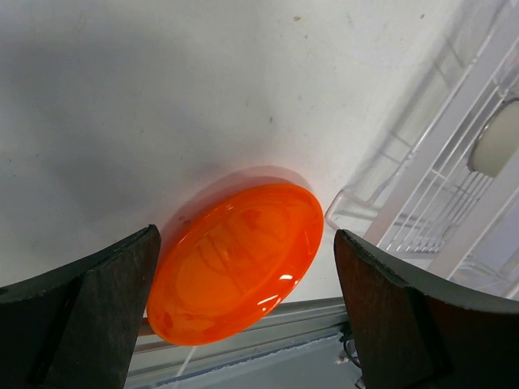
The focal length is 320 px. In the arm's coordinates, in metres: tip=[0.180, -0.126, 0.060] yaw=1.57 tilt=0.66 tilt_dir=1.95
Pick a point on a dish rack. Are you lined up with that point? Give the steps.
Dish rack: at (473, 242)
Where the gripper would land if it went straight down: (192, 178)
Offset right in the picture ≈ 0.145 m
Offset up in the picture ≈ -0.047 m
Picture right, in the arm's axes = (cos(yaw), sin(yaw)) = (cos(1.57), sin(1.57)) = (0.001, 1.000)
Picture up, in the arm's axes = (-sin(yaw), cos(yaw)) = (-1.000, 0.001)
Move = offset right × picture right + offset up × picture up = 0.145 × (0.001, 1.000) + (-0.047) × (-1.000, 0.001) = (0.047, 0.145) m
Target = tip + move = (0.180, -0.126) + (0.047, 0.145) = (0.227, 0.019) m
Distance to move = √(0.047² + 0.145²) = 0.152 m
Lined up (within 0.02 m)? 0.152 ≥ 0.02, so no
